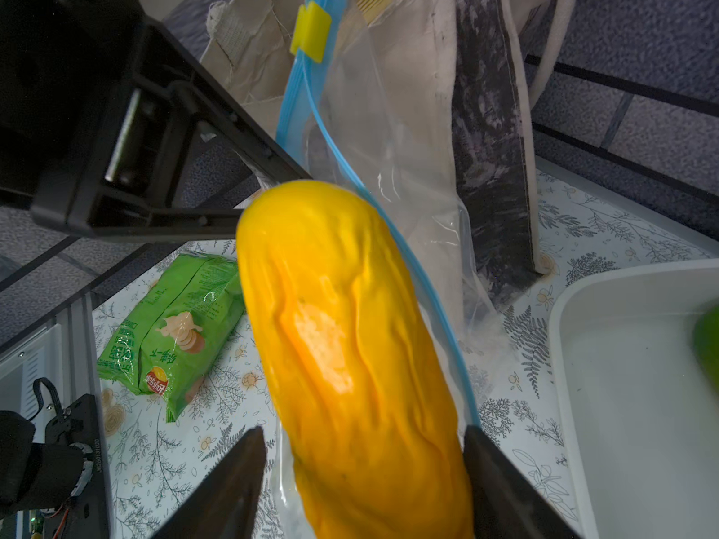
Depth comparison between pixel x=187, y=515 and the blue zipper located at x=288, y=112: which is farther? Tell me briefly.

I think the blue zipper located at x=288, y=112.

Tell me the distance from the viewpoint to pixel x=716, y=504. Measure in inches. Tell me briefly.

9.3in or so.

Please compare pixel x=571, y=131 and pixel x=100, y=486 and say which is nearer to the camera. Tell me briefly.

It looks like pixel x=100, y=486 is nearer.

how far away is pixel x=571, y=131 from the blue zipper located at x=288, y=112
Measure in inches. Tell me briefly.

Estimated: 18.5in.

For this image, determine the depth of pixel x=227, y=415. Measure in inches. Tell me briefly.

The camera is 15.0in from pixel x=227, y=415.

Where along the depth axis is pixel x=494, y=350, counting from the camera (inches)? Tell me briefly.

13.4in, roughly.

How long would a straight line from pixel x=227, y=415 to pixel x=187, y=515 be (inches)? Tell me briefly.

Close to 14.5in.

